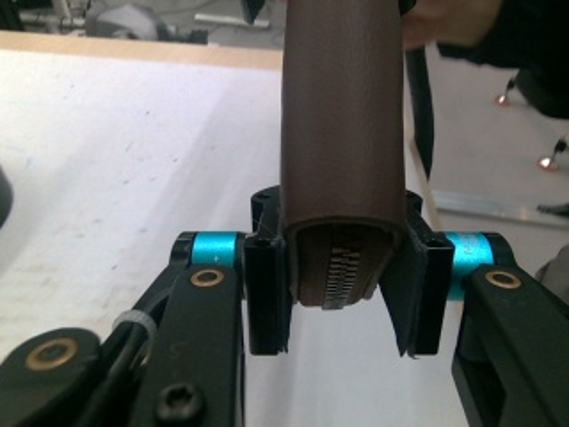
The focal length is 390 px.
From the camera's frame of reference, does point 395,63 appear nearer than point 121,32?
Yes

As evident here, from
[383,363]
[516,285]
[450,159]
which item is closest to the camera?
[516,285]

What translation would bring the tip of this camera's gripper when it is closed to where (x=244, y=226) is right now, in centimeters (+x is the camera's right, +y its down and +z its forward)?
(-4.0, 0.1, 14.6)

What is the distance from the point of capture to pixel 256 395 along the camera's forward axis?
0.584ft

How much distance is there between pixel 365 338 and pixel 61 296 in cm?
16.7

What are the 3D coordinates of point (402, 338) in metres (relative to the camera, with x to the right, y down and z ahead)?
(0.028, 0.030, 0.092)

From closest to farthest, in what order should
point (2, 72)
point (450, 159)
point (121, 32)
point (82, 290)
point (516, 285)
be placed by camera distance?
point (516, 285) → point (82, 290) → point (2, 72) → point (450, 159) → point (121, 32)

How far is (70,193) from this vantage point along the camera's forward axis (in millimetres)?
279

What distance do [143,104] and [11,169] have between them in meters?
0.13

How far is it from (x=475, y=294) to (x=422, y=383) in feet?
0.44

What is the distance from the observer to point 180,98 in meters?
0.39

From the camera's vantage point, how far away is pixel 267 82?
1.389 feet

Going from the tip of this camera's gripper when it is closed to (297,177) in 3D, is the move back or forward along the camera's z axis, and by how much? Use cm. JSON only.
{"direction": "back", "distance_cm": 2.8}

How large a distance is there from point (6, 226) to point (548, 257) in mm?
1390

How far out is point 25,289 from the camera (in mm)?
217

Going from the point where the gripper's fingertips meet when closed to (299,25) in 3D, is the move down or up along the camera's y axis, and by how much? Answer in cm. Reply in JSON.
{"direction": "up", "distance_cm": 5.1}

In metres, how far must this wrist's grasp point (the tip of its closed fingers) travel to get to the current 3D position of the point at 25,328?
0.18

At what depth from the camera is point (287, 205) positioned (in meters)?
0.09

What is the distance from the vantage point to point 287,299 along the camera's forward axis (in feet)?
0.30

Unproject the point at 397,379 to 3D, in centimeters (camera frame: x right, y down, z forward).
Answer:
(5.5, 8.1, 18.5)

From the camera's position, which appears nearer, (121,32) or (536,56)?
(536,56)

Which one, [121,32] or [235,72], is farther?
[121,32]

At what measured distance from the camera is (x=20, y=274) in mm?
225

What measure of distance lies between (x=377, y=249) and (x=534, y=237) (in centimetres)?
141.9

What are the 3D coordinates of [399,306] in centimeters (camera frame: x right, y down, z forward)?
(2.8, 2.3, 9.3)

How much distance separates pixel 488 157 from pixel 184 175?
160.7 centimetres

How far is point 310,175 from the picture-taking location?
0.276 feet
